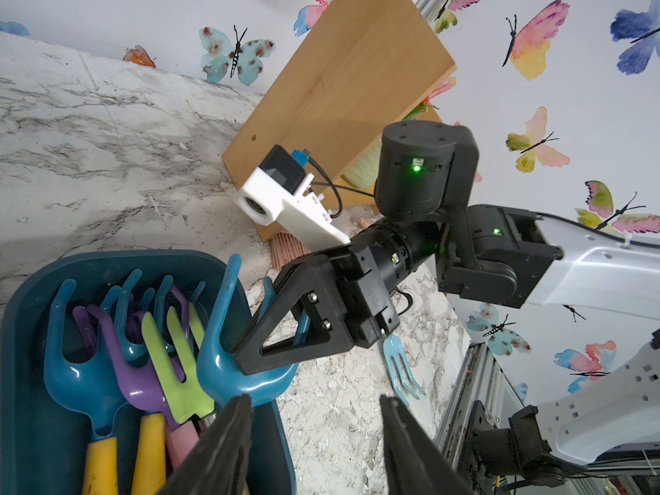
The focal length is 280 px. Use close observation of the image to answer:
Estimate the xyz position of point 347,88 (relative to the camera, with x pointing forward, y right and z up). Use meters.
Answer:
(0.318, 0.018, 0.168)

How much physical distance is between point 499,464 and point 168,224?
60.7 cm

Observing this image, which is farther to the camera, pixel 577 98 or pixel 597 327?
pixel 597 327

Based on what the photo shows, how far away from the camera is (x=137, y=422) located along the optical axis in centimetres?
21.6

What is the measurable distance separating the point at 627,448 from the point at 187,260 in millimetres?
545

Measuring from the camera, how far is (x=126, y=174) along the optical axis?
318 millimetres

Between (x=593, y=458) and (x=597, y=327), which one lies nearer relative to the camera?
(x=593, y=458)

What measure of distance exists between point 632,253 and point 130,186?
477 millimetres

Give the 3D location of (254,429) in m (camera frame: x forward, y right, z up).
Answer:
(0.259, -0.073, -0.163)

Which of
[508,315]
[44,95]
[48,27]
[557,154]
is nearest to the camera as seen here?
[44,95]

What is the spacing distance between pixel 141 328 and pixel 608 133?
803 mm

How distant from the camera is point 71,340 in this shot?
213mm

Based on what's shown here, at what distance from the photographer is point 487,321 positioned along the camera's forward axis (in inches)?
29.66

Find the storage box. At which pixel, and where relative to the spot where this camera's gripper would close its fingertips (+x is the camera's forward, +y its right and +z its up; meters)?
[21,386], offset (0.064, -0.185, -0.028)

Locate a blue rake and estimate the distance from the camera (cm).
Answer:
(227, 368), 16.5 cm

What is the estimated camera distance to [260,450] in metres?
0.253

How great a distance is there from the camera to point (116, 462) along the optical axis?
7.78 inches

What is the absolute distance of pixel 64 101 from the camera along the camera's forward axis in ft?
1.014

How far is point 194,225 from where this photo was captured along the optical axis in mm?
349
